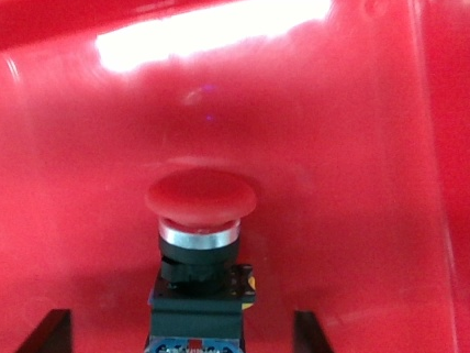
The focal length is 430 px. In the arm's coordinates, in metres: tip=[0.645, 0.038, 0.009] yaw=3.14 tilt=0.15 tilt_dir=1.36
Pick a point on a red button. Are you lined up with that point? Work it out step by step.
Red button: at (200, 197)
Where the gripper would land: (183, 324)
Gap right in the image ≈ 0.009 m
Gap up in the image ≈ 0.052 m
Image right, in the arm's axes = (cos(yaw), sin(yaw)) = (cos(3.14), sin(3.14)) = (-1.000, 0.002)
Image up, in the arm's axes = (-sin(yaw), cos(yaw)) = (-0.002, -1.000)
Move = gap right × image right + gap up × image up = 0.009 × (-1.000, 0.002) + 0.052 × (-0.002, -1.000) = (-0.009, -0.052) m
New position = tip + move = (0.645, 0.038) + (-0.009, -0.052) = (0.636, -0.014) m
Length of the move = √((-0.009)² + (-0.052)²) = 0.053 m
Lined up (within 0.02 m)? 0.053 ≥ 0.02, so no
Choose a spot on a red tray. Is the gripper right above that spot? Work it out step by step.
Red tray: at (336, 53)
Where the gripper would land: (183, 324)
Gap right in the image ≈ 0.059 m
Gap up in the image ≈ 0.100 m
Image right, in the arm's axes = (cos(yaw), sin(yaw)) = (cos(3.14), sin(3.14)) = (-1.000, 0.002)
Image up, in the arm's axes = (-sin(yaw), cos(yaw)) = (-0.002, -1.000)
Move = gap right × image right + gap up × image up = 0.059 × (-1.000, 0.002) + 0.100 × (-0.002, -1.000) = (-0.059, -0.100) m
New position = tip + move = (0.645, 0.038) + (-0.059, -0.100) = (0.586, -0.062) m
Length of the move = √((-0.059)² + (-0.100)²) = 0.116 m
Lined up (within 0.02 m)? 0.116 ≥ 0.02, so no
